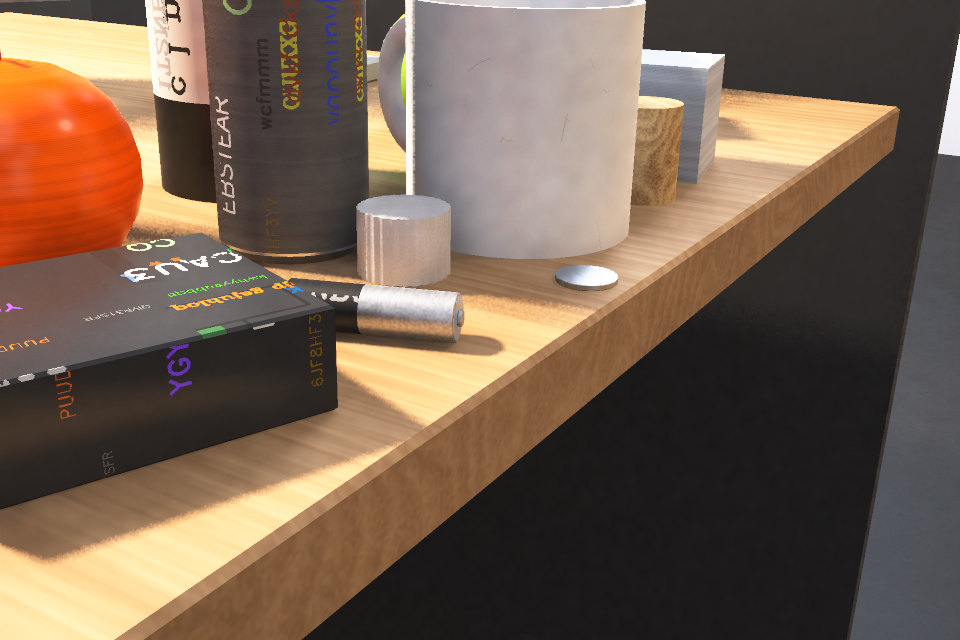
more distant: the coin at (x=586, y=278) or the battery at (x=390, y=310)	the coin
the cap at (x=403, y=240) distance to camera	13.2 in
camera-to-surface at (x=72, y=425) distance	8.5 in
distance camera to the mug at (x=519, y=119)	13.9 in
